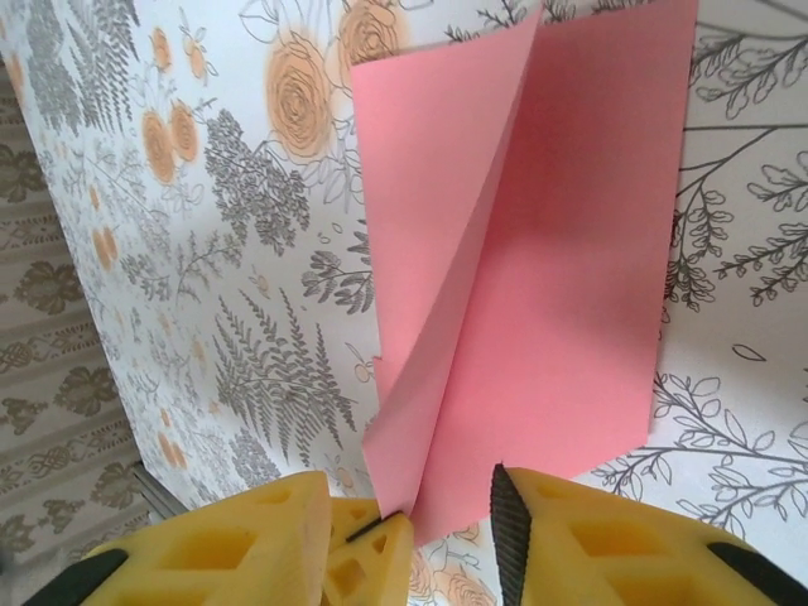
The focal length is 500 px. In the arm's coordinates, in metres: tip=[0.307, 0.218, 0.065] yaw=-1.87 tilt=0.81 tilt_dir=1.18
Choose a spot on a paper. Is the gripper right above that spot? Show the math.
Paper: at (520, 239)
Going straight down, the gripper lands at: (562, 383)
Offset right in the picture: about -0.015 m
Offset up in the picture: about 0.036 m
Picture right, in the arm's axes = (cos(yaw), sin(yaw)) = (cos(-1.87), sin(-1.87)) = (-0.295, -0.956)
Picture up, in the arm's axes = (-sin(yaw), cos(yaw)) = (0.956, -0.295)
Move = offset right * picture right + offset up * picture up = -0.015 * (-0.295, -0.956) + 0.036 * (0.956, -0.295) = (0.039, 0.004) m
New position = tip + move = (0.307, 0.218) + (0.039, 0.004) = (0.346, 0.222) m
Length of the move = sqrt(0.039^2 + 0.004^2) = 0.039 m
Lined up (within 0.02 m)? 0.039 >= 0.02, so no
